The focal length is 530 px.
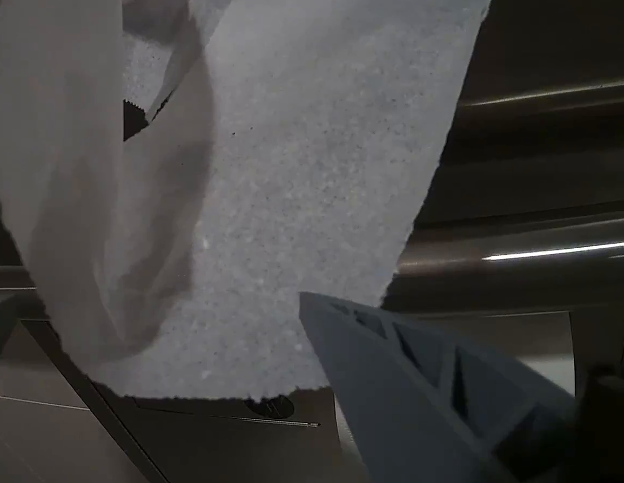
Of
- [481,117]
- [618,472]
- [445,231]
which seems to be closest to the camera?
[618,472]

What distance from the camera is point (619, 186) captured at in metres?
0.26

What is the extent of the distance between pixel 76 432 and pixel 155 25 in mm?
477

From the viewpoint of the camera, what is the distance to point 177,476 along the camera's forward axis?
21.28 inches

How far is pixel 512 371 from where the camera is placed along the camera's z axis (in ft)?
0.30

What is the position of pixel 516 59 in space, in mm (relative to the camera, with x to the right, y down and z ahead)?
(85, -72, 221)

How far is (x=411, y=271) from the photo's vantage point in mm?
214

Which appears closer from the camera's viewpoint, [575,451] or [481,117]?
[575,451]

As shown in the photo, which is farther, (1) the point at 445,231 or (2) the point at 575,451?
(1) the point at 445,231

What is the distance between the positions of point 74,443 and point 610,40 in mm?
594

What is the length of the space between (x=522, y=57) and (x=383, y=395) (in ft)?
0.57

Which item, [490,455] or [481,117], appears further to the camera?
[481,117]

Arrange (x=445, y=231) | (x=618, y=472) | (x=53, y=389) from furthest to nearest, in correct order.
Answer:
1. (x=53, y=389)
2. (x=445, y=231)
3. (x=618, y=472)

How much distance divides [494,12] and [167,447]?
45.3cm

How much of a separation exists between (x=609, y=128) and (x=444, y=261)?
3.96 inches

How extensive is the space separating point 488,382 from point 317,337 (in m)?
0.04

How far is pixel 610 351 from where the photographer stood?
1.039 feet

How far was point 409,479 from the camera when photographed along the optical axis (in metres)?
0.09

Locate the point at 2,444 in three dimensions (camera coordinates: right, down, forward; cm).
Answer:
(-38.5, 27.8, 62.3)

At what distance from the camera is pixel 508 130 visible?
251 mm

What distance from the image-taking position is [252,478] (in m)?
0.50

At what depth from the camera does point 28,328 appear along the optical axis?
0.40 m

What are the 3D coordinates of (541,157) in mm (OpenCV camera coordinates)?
(107, -37, 259)
